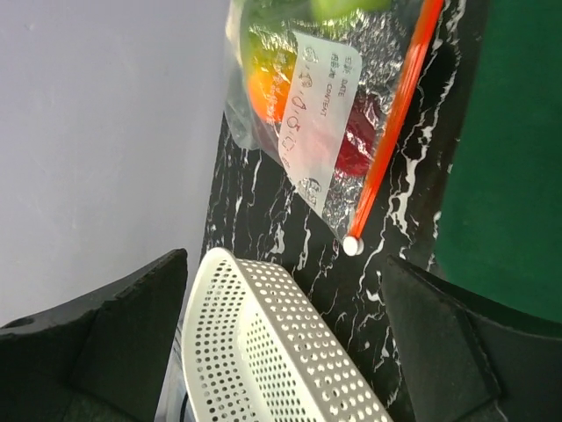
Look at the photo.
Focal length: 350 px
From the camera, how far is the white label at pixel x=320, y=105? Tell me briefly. Maybe 0.269 metres.
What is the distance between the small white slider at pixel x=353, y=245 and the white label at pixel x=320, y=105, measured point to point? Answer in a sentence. My estimate is 0.114 metres.
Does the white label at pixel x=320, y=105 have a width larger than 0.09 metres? No.
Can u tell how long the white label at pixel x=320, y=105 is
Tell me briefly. Roughly 0.123 metres at its longest.
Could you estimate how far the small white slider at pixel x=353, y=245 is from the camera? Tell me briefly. 0.279 metres, roughly.
